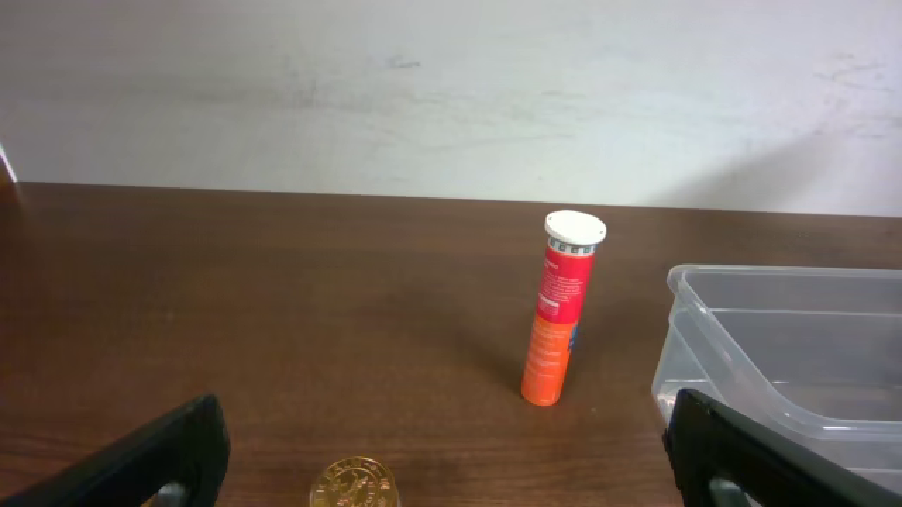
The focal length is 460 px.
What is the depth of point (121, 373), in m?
0.326
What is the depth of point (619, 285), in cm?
46.2
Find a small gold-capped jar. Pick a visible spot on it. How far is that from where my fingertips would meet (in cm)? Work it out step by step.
Where the fingertips would meet: at (447, 416), depth ≈ 9.5 cm
Small gold-capped jar: at (355, 485), depth ≈ 26.0 cm
Ahead = object depth - fingertip depth = 26.0 - 9.5 = 16.5 cm
Right of the fingertips ≈ -5.4 cm
Down from the fingertips ≈ 9.8 cm
Straight-line distance = √(ahead² + right² + down²) = √(16.5² + (-5.4)² + 9.8²) = 19.9 cm
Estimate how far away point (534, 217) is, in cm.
59.0
